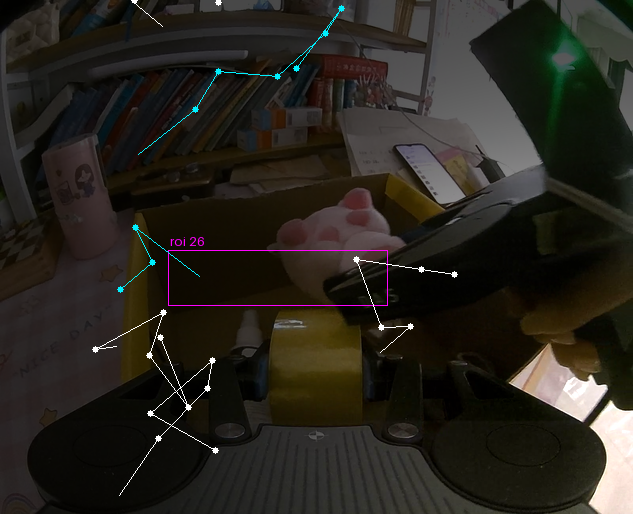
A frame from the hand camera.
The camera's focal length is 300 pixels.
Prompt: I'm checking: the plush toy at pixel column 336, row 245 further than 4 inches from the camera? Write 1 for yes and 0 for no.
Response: 1

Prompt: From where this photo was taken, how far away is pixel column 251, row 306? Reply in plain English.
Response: 11.2 inches from the camera.

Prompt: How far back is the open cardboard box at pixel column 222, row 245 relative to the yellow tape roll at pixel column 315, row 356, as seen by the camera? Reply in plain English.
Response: The open cardboard box at pixel column 222, row 245 is 5.0 inches farther back.

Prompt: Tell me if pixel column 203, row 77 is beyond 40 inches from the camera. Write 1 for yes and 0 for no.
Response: 0

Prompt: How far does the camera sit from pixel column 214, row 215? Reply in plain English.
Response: Approximately 8.8 inches.

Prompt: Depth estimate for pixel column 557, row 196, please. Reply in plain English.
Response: Approximately 2.5 inches.

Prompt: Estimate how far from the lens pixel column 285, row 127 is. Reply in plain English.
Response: The camera is 21.8 inches from pixel column 285, row 127.

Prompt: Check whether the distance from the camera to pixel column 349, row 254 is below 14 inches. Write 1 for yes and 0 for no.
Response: 1

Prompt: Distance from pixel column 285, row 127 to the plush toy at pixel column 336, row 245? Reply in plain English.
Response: Straight line: 18.3 inches.

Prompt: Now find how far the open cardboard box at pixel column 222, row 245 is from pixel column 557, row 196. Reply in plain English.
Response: Around 9.3 inches.

